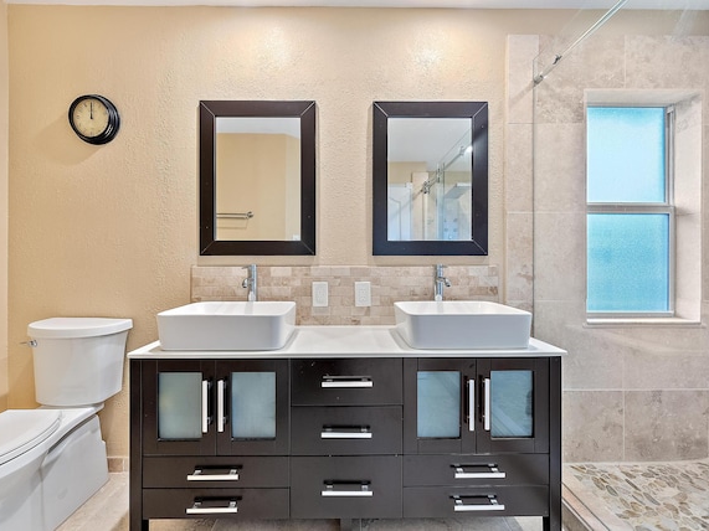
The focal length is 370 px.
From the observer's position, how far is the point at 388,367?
139 centimetres

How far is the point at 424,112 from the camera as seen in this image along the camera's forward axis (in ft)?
6.16

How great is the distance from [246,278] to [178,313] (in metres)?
0.42

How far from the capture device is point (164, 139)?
6.07ft

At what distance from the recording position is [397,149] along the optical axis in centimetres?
187

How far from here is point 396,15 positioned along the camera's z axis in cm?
189

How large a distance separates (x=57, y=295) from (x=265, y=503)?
1.47 meters

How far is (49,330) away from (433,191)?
1.89 meters

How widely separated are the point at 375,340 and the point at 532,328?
877mm

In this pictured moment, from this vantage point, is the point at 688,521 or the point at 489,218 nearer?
the point at 688,521

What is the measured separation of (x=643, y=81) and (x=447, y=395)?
1.56 metres

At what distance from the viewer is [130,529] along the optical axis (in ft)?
4.38

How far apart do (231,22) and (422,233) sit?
4.74 ft

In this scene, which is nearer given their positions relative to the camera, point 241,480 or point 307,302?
point 241,480

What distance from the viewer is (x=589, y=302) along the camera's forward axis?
1.78 meters

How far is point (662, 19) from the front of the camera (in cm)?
150

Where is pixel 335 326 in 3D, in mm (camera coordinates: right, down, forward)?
(-96, 308, 1851)

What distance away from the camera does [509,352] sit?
55.4 inches

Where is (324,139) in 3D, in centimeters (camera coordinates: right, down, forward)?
(-15, -64, 188)

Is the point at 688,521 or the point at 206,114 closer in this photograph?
the point at 688,521

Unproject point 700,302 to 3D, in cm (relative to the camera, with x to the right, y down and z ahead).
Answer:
(135, 14, 148)
